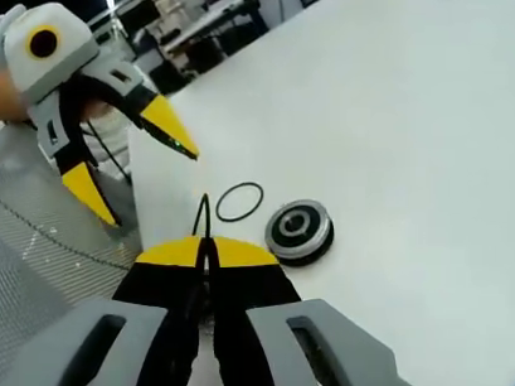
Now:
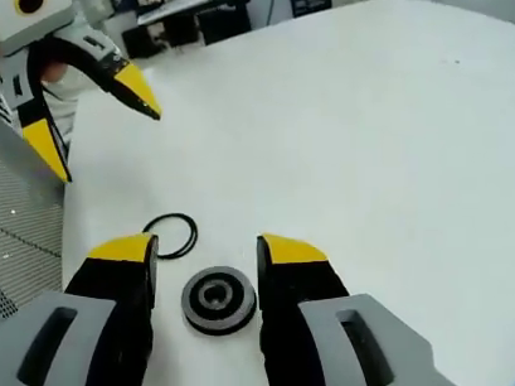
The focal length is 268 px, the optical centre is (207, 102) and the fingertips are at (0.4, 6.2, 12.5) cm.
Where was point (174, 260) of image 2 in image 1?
[245, 218]
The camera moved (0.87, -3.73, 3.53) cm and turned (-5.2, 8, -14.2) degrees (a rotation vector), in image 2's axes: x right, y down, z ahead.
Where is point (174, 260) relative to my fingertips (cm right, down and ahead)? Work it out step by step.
Same point in image 1: (245, 218)
Lens distortion: too large to triangulate
Depth ≈ 16.5 cm
Right of the camera ≈ -2.3 cm
Down from the camera ≈ 11.2 cm
Offset = (right, down, depth) − fingertips = (-2.3, 11.2, 16.5) − (0.4, 6.2, 12.5) = (-2.7, 5.0, 4.0) cm
Between the fingers? no
